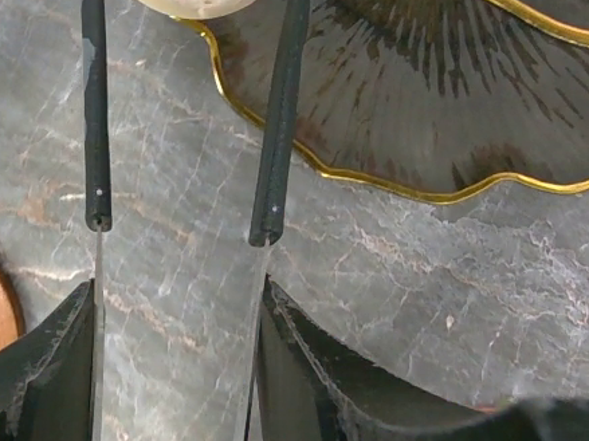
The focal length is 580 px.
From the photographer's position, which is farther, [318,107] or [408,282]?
[408,282]

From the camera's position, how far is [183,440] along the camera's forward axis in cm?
23.9

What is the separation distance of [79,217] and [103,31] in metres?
0.118

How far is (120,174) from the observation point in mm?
237

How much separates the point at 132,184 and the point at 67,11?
79mm

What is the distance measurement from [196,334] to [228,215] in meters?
0.052

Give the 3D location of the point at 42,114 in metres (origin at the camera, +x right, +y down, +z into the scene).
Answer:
(-0.107, -0.045, 0.233)

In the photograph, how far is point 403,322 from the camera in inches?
9.96

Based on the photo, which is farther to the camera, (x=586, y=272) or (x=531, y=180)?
(x=586, y=272)

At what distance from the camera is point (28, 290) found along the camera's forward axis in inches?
9.09

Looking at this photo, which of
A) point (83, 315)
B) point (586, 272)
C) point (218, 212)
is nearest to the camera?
point (83, 315)

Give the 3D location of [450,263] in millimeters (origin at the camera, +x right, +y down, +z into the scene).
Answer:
(63, 18, 256)

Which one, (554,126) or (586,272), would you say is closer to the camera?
(554,126)

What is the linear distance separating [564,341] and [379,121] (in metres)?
0.123

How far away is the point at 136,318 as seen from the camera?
0.237 meters

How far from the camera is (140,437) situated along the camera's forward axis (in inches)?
9.33

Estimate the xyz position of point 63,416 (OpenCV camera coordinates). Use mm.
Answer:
(-39, 34, 93)

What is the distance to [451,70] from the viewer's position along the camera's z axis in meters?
0.236

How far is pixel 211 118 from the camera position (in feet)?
0.796

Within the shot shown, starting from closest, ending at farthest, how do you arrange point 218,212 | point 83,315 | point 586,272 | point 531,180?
1. point 83,315
2. point 531,180
3. point 218,212
4. point 586,272

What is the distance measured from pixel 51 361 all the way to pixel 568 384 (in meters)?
0.235

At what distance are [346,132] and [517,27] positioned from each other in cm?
8.0

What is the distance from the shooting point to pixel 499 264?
25.9 centimetres
